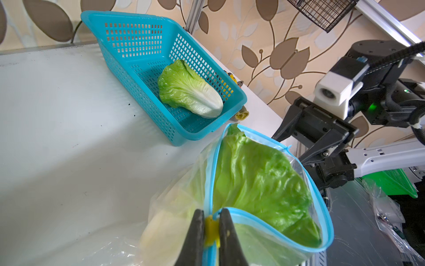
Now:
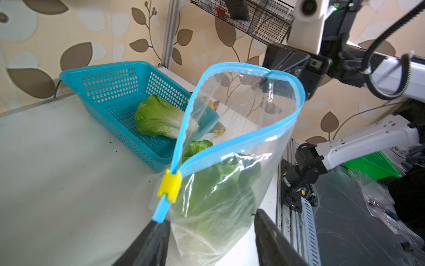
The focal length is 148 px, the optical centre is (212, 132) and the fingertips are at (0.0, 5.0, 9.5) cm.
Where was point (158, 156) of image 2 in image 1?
[182, 130]
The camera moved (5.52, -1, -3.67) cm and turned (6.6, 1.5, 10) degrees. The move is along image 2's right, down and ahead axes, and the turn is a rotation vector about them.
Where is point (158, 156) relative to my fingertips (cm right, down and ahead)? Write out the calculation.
In image 1: (182, 130)
Lens distortion: small
Corrected for the turn = (182, 130) rotated by (-6.6, -1.5, -10) degrees = (179, 153)
Disparity in x = 179 − 158 = 21 px
Pixels from centre = 179 − 212 = -33 px
Depth = (focal length × move right − pixels from centre × move ahead) ÷ disparity = (148 × 5.52 − (-33) × (-3.67)) ÷ 21 = (816.96 − 121.11) ÷ 21 = 695.85 ÷ 21 = 33.1 cm
Right of the camera ≈ -12.0 cm
Down from the camera ≈ 5.1 cm
From the fingertips = (right, down, depth) − fingertips = (-12.0, 5.1, 33.1) − (0.0, 5.0, 9.5) = (-12.0, 0.1, 23.6) cm
Between the fingers? no
